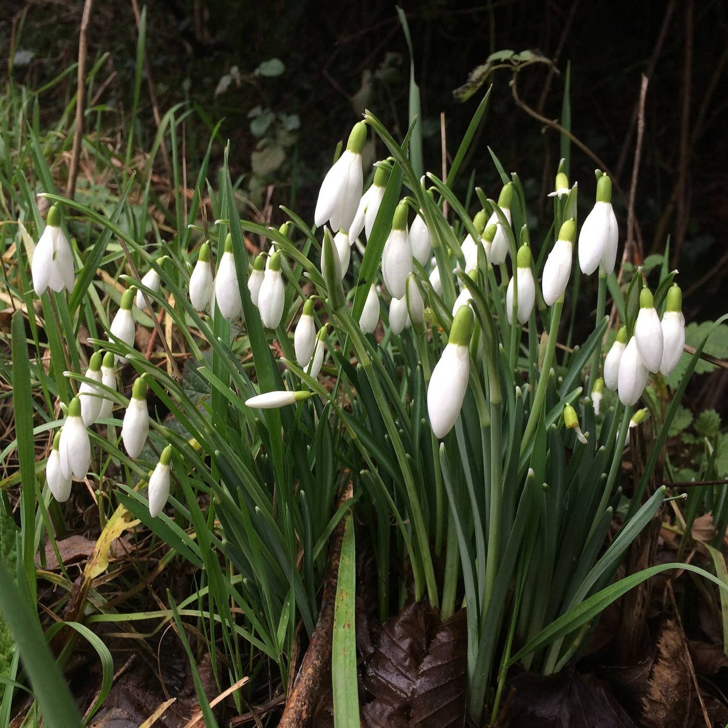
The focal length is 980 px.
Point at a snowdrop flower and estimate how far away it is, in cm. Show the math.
Pixel: (451, 376)
Endpoints: (436, 437), (466, 306)
Apparent span = sqrt((466 - 436)^2 + (437 - 306)^2) = 134 px
True span: about 3.0 cm
Depth = focal length * true span / apparent span = 980 * 3.0 / 134 = 21.9 cm
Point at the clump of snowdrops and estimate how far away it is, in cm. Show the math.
Pixel: (394, 399)
Endpoints: (36, 289), (652, 460)
Apparent span = sqrt((652 - 36)^2 + (460 - 289)^2) = 639 px
True span: about 17.4 cm
Depth = focal length * true span / apparent span = 980 * 17.4 / 639 = 26.7 cm
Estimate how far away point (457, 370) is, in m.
0.215
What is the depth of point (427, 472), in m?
0.287
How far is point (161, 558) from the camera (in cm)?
32.3
